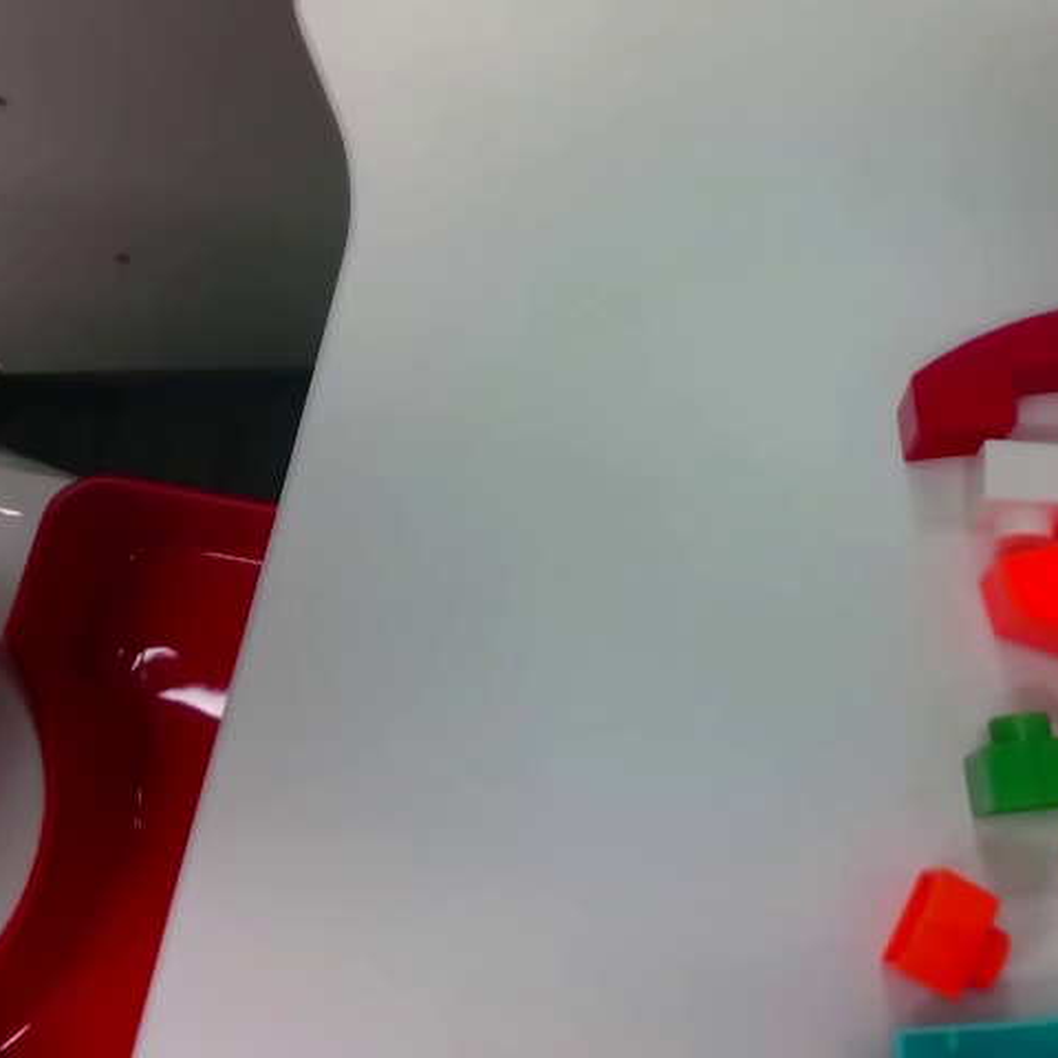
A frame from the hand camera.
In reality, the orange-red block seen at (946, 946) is 0.015 m wide.
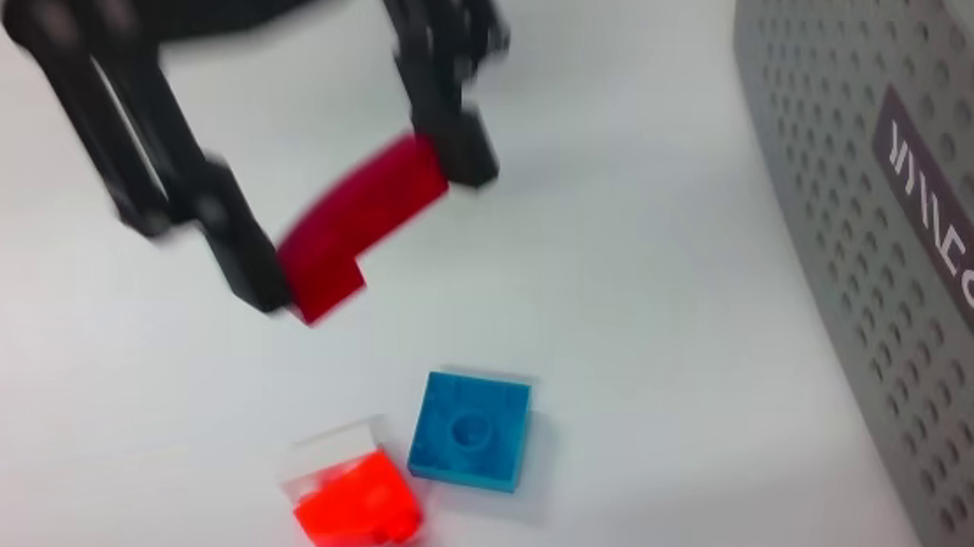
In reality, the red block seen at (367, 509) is 0.031 m wide.
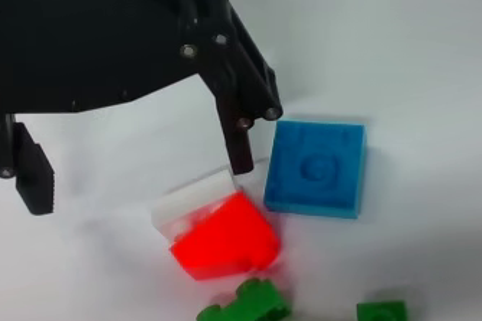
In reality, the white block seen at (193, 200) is 0.013 m wide.
